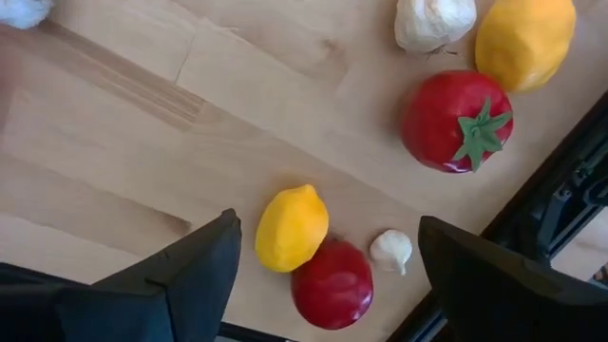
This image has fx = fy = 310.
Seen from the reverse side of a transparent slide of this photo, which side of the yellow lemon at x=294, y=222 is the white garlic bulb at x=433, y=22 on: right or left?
left
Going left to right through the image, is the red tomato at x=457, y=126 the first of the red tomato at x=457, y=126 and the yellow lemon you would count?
no
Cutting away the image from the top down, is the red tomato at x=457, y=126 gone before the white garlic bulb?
no
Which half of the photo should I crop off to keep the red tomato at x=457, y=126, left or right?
left
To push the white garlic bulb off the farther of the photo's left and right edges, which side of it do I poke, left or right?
right
